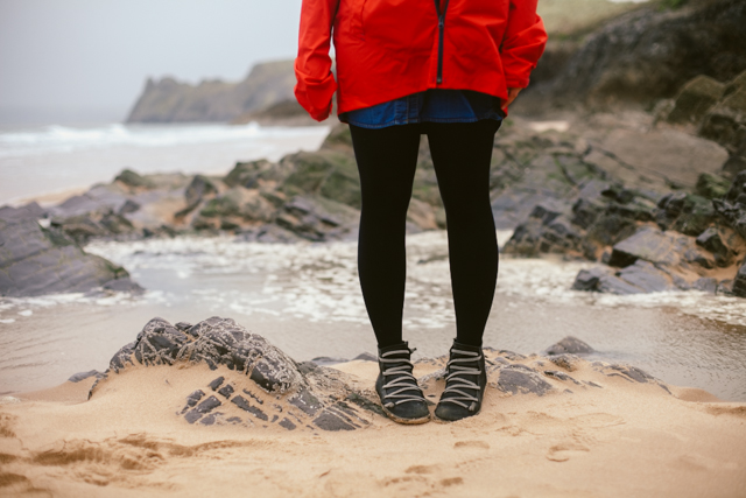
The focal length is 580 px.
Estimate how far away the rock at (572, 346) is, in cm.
252.5
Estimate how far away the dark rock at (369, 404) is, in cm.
175.1
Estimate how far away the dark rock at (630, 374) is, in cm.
197.3
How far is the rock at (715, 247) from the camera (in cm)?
370.1
